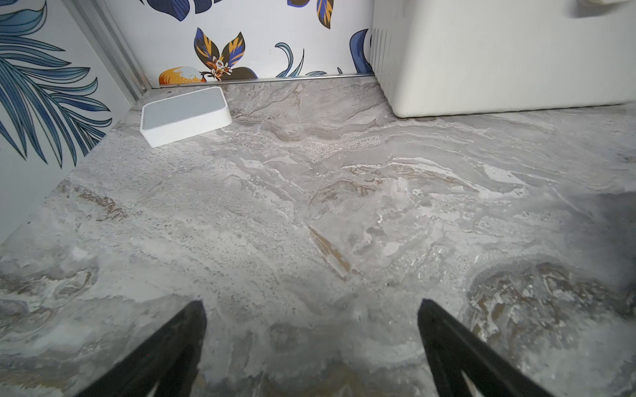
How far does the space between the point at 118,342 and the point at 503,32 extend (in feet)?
1.219

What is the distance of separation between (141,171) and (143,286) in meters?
0.135

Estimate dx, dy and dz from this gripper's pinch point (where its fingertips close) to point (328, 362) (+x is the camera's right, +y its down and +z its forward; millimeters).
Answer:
(9, 46, 35)

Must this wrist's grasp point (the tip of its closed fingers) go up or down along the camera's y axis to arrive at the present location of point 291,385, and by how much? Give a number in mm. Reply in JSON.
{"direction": "down", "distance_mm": 53}

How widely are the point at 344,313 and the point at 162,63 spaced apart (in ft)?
1.619

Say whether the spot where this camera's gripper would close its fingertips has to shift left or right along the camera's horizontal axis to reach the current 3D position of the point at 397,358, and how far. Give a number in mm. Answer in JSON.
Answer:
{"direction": "right", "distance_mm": 49}

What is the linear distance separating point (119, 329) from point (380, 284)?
0.177 m

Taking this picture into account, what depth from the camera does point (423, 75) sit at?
0.235 meters

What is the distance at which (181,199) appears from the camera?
0.706ft

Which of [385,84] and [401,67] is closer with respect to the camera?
[401,67]

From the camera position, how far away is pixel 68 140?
0.285 meters

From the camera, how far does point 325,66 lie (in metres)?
0.421

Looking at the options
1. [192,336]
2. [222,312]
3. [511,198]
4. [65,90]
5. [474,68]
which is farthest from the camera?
[65,90]

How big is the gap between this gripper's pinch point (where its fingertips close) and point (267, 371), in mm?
65

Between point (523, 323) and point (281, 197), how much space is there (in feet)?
0.628

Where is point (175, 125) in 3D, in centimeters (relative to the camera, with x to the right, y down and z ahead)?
(-16.9, -7.1, 27.2)

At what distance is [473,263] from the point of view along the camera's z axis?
16.4cm

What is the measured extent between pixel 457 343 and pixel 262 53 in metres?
0.456

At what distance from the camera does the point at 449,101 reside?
25.4 centimetres

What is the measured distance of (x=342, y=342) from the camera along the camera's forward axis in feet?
0.446

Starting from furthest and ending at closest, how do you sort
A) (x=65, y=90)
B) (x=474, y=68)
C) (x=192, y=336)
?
(x=65, y=90)
(x=474, y=68)
(x=192, y=336)

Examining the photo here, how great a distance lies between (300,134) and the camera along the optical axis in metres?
0.276

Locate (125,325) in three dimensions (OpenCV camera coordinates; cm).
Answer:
(-12.4, 8.6, 14.7)

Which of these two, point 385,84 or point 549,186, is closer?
point 549,186

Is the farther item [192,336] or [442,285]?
[442,285]

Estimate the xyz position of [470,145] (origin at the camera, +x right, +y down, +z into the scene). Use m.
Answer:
(0.176, -0.044, 0.248)

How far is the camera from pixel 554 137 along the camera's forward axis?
0.249 meters
